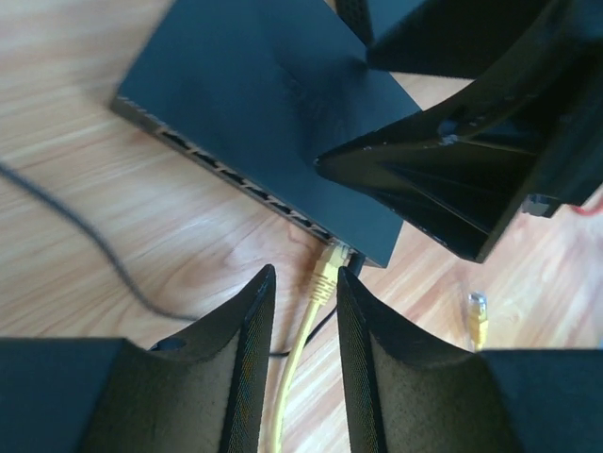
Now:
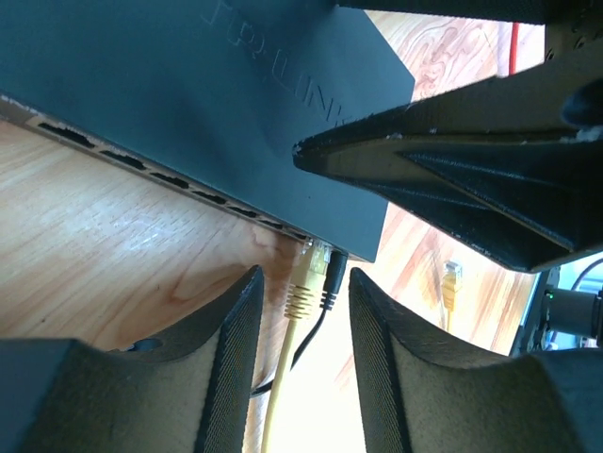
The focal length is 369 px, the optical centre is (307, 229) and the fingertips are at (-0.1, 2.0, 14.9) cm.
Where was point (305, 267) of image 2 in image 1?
[326, 260]
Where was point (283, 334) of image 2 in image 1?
[303, 313]
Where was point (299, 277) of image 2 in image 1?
[320, 268]
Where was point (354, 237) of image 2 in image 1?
[370, 243]
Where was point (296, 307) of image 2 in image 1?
[315, 290]
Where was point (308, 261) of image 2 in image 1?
[329, 256]
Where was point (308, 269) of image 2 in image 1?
[328, 262]
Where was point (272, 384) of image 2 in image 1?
[289, 350]
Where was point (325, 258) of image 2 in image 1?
[343, 255]
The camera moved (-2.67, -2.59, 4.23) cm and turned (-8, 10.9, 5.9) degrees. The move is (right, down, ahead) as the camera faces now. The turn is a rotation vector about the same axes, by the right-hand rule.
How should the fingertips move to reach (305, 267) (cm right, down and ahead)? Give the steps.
Same point in image 1: (326, 260)
Lens distortion: small
Corrected for the turn = (326, 260) rotated by (8, -10.9, -5.9) degrees = (256, 210)
Disparity in y = 210 - 267 = -57 px
Pixels from centre = 210 - 229 = -19 px
Depth = (focal length · move down - pixels from centre · move ahead) / disparity = (369 · (-2.59) - (-19) · 4.23) / (-57) = (-955.71 - (-80.37)) / (-57) = -875.34 / (-57) = 15.4 cm
Right of the camera = (x - centre x) · depth / focal length = (305 - 307) · 15.4 / 369 = -0.1 cm
Down from the camera = (y - centre y) · depth / focal length = (267 - 229) · 15.4 / 369 = 1.6 cm
From the fingertips = (right, down, depth) - fingertips = (-0.1, 1.6, 15.4) - (-0.1, 2.0, 14.9) = (0.0, -0.4, 0.5) cm
Between the fingers? maybe
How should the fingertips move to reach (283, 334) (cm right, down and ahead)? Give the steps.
Same point in image 1: (303, 313)
Lens distortion: small
Corrected for the turn = (303, 313) rotated by (8, -10.9, -5.9) degrees = (239, 265)
Disparity in y = 265 - 334 = -69 px
Pixels from centre = 265 - 229 = 36 px
Depth = (focal length · move down - pixels from centre · move ahead) / disparity = (369 · (-2.59) - 36 · 4.23) / (-69) = (-955.71 - 152.28) / (-69) = -1107.99 / (-69) = 16.1 cm
Right of the camera = (x - centre x) · depth / focal length = (283 - 307) · 16.1 / 369 = -1.0 cm
Down from the camera = (y - centre y) · depth / focal length = (334 - 229) · 16.1 / 369 = 4.6 cm
From the fingertips = (right, down, depth) - fingertips = (-1.0, 4.6, 16.1) - (-0.1, 2.0, 14.9) = (-0.9, 2.6, 1.2) cm
Between the fingers? no
